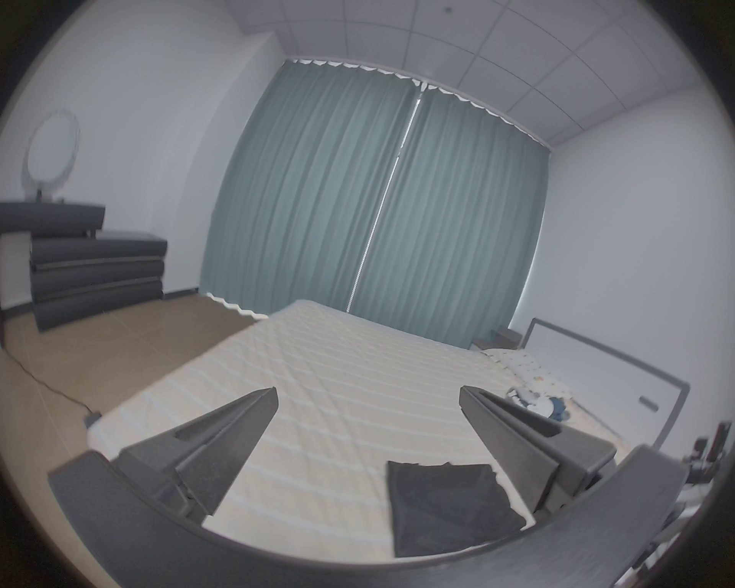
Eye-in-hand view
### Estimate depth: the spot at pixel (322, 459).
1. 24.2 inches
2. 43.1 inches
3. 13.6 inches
3

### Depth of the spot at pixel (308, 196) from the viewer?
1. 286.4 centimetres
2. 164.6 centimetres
2

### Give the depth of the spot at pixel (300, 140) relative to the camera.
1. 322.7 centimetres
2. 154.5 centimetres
2

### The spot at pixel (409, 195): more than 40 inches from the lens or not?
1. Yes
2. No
1

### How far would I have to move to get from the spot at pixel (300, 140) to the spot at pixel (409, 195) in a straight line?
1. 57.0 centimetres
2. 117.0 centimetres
2

